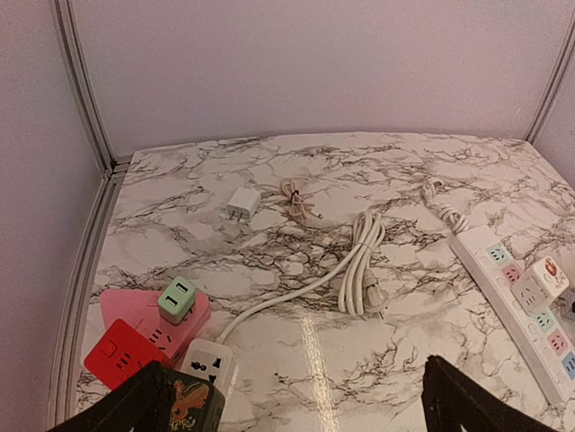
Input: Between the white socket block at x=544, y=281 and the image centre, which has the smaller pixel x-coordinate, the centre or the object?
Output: the centre
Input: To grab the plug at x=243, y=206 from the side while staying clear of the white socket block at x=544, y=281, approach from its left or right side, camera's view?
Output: left
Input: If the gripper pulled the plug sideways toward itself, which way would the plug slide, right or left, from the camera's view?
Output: right
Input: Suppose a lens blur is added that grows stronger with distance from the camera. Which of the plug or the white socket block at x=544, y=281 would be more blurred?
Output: the plug
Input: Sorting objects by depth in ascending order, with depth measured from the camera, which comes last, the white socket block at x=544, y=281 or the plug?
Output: the plug
